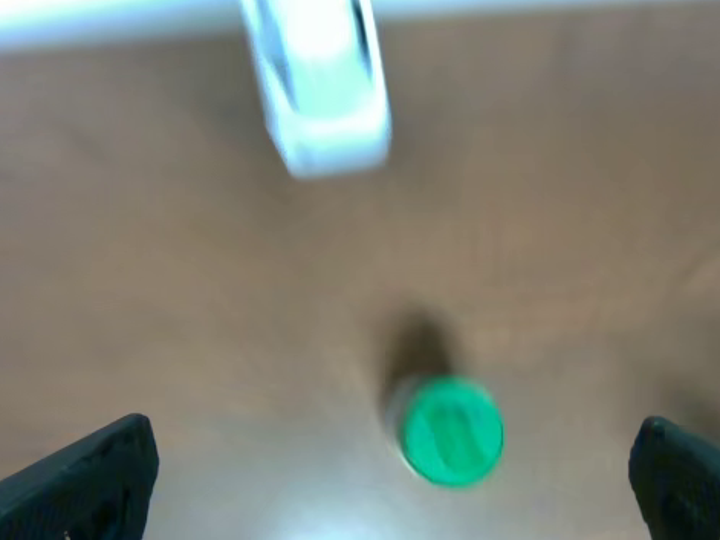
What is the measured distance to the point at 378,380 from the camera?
1.292 feet

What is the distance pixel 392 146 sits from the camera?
0.432 m

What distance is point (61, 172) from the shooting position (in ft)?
1.296

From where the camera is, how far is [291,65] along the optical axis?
355 mm

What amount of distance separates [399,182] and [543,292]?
0.157 m

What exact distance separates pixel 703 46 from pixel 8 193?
2.170 feet

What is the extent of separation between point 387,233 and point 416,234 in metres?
0.025

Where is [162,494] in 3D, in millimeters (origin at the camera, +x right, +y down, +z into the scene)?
(-140, 160, 360)

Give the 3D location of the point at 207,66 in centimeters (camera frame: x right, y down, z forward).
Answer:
(-12.9, -17.3, 42.8)

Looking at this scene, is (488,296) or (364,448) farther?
(488,296)

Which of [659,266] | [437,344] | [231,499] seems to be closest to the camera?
[231,499]

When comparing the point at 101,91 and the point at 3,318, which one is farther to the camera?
the point at 101,91

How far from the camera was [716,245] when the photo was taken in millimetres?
450

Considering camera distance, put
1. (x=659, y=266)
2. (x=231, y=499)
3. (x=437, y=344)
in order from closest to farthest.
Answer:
(x=231, y=499) < (x=437, y=344) < (x=659, y=266)

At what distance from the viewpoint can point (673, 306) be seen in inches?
17.07

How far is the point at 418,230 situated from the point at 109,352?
256mm

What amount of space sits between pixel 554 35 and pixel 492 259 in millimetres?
239

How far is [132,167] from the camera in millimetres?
402

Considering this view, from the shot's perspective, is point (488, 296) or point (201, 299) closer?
point (201, 299)

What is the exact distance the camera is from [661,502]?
0.083 meters

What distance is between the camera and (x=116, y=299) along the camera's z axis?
38.3 centimetres

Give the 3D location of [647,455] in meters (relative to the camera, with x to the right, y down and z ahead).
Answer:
(0.053, 0.034, 0.088)

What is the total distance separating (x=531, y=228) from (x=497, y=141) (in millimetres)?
86
